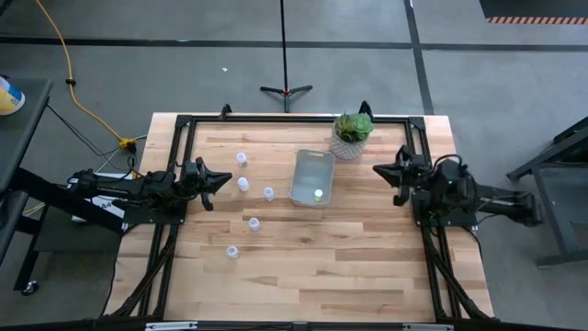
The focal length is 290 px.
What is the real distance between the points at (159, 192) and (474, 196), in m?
0.867
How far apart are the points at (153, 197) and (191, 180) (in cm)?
11.8
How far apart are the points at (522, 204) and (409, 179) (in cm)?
32.0
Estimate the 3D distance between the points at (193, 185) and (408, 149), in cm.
63.8
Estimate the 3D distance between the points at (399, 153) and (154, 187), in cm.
71.3
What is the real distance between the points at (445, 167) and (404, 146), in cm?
14.7
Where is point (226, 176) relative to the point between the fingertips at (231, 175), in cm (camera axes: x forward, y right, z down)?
0.3, -1.5, 0.3
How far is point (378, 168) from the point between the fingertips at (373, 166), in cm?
1.8
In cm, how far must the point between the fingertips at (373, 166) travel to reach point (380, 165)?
2.1
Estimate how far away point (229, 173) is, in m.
0.901
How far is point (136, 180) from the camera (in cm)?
86.1
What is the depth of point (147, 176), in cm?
78.7
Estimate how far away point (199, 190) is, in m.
0.865
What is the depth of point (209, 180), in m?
0.859
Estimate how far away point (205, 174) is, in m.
0.893
